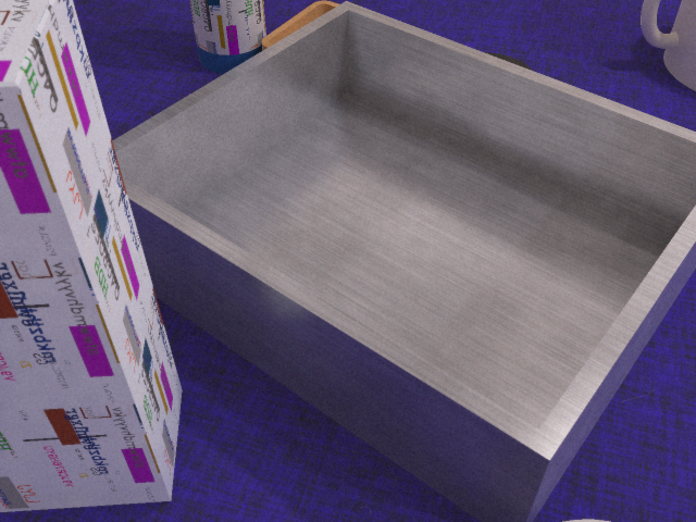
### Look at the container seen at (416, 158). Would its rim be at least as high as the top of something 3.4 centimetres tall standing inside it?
Yep

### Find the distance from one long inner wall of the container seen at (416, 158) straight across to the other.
Roughly 18.6 centimetres

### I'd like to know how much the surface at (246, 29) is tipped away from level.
Roughly 90°

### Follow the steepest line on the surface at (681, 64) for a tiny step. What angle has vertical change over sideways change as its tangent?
Roughly 90°

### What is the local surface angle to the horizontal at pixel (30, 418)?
Roughly 90°

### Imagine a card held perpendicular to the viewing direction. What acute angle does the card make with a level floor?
Roughly 44°

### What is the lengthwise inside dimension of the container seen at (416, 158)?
Roughly 22.8 centimetres

